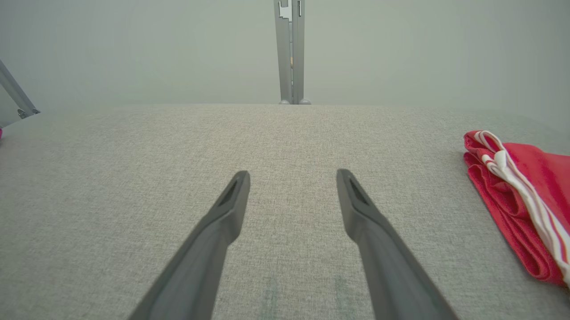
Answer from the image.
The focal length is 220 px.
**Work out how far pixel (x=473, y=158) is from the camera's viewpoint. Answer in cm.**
around 23.7 centimeters

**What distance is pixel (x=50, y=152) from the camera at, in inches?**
around 11.8 inches

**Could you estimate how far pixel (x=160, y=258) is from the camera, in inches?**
around 6.8 inches

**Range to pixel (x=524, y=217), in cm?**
around 17.2 centimeters

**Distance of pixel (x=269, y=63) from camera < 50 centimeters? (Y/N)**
N

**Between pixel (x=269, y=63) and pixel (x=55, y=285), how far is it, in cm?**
around 63.7 centimeters

